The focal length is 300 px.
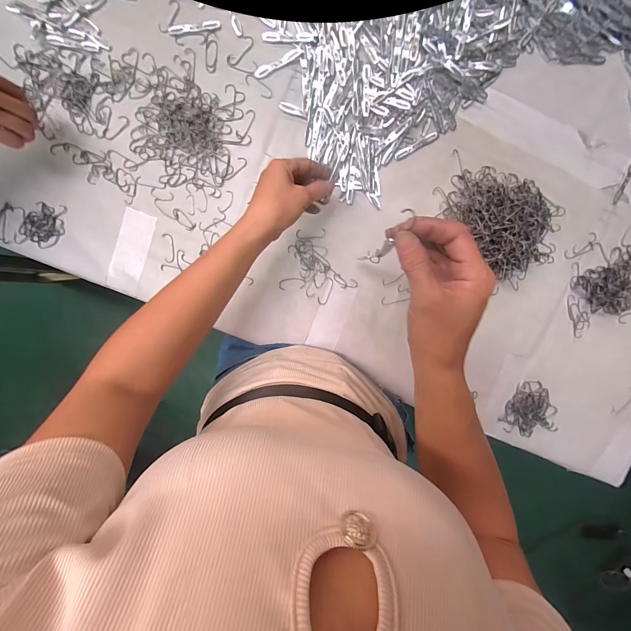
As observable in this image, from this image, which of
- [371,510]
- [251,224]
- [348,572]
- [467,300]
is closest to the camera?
[348,572]

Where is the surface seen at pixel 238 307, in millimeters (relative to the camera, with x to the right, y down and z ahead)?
(-115, -11, 445)

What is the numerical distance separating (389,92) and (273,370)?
15.86 inches

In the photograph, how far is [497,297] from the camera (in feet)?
1.524

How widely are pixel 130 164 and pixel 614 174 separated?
0.705m

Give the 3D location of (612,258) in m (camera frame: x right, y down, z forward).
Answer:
(0.453, -0.086, 0.456)

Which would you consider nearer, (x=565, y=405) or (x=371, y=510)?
(x=371, y=510)

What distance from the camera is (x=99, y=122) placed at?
412 mm

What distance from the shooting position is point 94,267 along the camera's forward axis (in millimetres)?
437

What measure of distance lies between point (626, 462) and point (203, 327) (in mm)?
707

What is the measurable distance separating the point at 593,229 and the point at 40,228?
0.814m

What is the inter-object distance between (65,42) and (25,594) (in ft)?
1.944

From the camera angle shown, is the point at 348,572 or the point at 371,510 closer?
the point at 348,572

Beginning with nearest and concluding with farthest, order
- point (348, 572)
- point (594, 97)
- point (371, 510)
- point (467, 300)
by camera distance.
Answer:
point (348, 572)
point (371, 510)
point (467, 300)
point (594, 97)

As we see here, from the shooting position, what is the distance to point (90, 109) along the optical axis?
0.409 m

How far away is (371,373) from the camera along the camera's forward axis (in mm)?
455

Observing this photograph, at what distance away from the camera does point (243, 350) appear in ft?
1.606

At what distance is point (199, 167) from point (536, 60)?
0.496 metres

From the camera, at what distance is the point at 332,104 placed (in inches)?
16.21

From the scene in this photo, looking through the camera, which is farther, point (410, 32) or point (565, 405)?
point (565, 405)

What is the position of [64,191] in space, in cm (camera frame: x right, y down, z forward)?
(-35.5, -17.5, 42.3)

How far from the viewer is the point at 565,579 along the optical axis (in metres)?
1.399

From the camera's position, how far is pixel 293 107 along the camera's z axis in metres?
0.415
